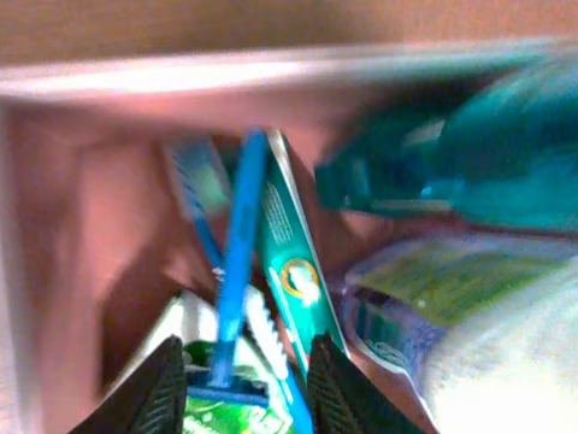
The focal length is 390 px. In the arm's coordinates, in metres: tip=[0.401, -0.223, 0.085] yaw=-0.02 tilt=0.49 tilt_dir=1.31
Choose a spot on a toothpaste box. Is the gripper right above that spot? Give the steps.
Toothpaste box: at (293, 271)
Going straight down, the gripper lands at: (228, 306)
Error right in the image ≈ 0.029 m
Error up in the image ≈ 0.013 m
Image right, in the arm's axes = (cos(yaw), sin(yaw)) = (cos(-0.02), sin(-0.02)) = (1.000, -0.020)
Image up, in the arm's axes = (-sin(yaw), cos(yaw)) = (0.020, 1.000)
Move = error right · image right + error up · image up = 0.029 · (1.000, -0.020) + 0.013 · (0.020, 1.000) = (0.029, 0.012) m
New position = tip + move = (0.401, -0.223) + (0.029, 0.012) = (0.430, -0.211) m
Distance to move = √(0.029² + 0.012²) = 0.031 m
Lined up (within 0.02 m)? 0.031 ≥ 0.02, so no
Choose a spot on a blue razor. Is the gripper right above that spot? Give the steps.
Blue razor: at (239, 241)
Going straight down, the gripper lands at: (228, 306)
Error right in the image ≈ 0.004 m
Error up in the image ≈ 0.025 m
Image right, in the arm's axes = (cos(yaw), sin(yaw)) = (cos(-0.02), sin(-0.02)) = (1.000, -0.020)
Image up, in the arm's axes = (-sin(yaw), cos(yaw)) = (0.020, 1.000)
Move = error right · image right + error up · image up = 0.004 · (1.000, -0.020) + 0.025 · (0.020, 1.000) = (0.005, 0.025) m
New position = tip + move = (0.401, -0.223) + (0.005, 0.025) = (0.406, -0.198) m
Distance to move = √(0.005² + 0.025²) = 0.025 m
Lined up (within 0.02 m)? 0.025 ≥ 0.02, so no
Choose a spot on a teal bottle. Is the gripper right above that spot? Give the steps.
Teal bottle: at (490, 144)
Going straight down, the gripper lands at: (228, 306)
Error right in the image ≈ 0.053 m
Error up in the image ≈ 0.051 m
Image right, in the arm's axes = (cos(yaw), sin(yaw)) = (cos(-0.02), sin(-0.02)) = (1.000, -0.020)
Image up, in the arm's axes = (-sin(yaw), cos(yaw)) = (0.020, 1.000)
Move = error right · image right + error up · image up = 0.053 · (1.000, -0.020) + 0.051 · (0.020, 1.000) = (0.054, 0.050) m
New position = tip + move = (0.401, -0.223) + (0.054, 0.050) = (0.455, -0.173) m
Distance to move = √(0.054² + 0.050²) = 0.074 m
Lined up (within 0.02 m)? 0.074 ≥ 0.02, so no
